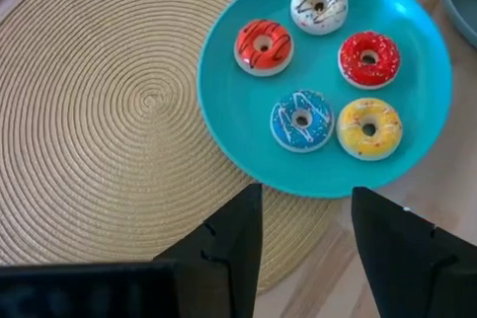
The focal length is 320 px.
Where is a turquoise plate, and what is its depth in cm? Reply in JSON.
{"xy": [230, 111], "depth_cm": 26.0}
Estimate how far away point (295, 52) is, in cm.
28.1
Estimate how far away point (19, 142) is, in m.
0.276
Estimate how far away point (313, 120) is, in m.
0.248
